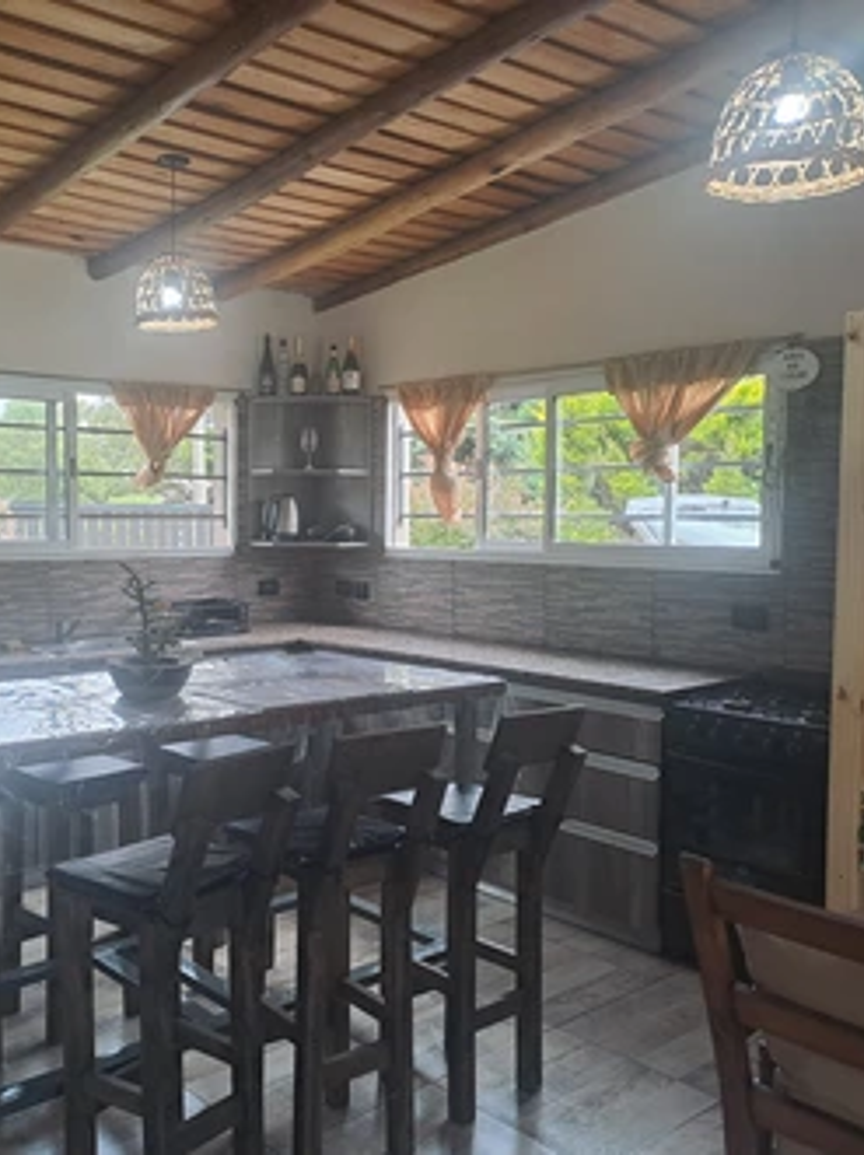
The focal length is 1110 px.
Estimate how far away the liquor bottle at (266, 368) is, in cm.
560.0
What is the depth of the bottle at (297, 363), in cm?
568.1
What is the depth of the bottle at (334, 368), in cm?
568.2
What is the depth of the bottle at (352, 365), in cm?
564.0
